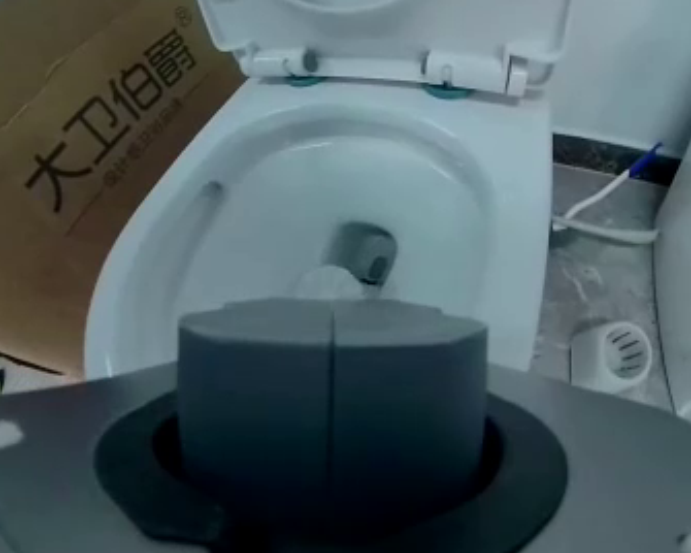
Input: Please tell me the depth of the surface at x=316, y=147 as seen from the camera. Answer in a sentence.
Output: The z-distance from the camera to the surface at x=316, y=147 is 348 millimeters.
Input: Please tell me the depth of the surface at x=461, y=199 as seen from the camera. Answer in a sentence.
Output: The z-distance from the camera to the surface at x=461, y=199 is 279 millimeters.
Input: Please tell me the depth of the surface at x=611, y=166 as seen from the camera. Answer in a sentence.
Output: The z-distance from the camera to the surface at x=611, y=166 is 552 millimeters.
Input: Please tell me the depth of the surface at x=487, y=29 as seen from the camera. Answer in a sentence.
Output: The z-distance from the camera to the surface at x=487, y=29 is 177 millimeters.
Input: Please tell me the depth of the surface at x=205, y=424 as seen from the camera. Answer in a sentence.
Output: The z-distance from the camera to the surface at x=205, y=424 is 68 millimeters.
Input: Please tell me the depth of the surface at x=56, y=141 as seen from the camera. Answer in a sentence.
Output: The z-distance from the camera to the surface at x=56, y=141 is 285 millimeters.
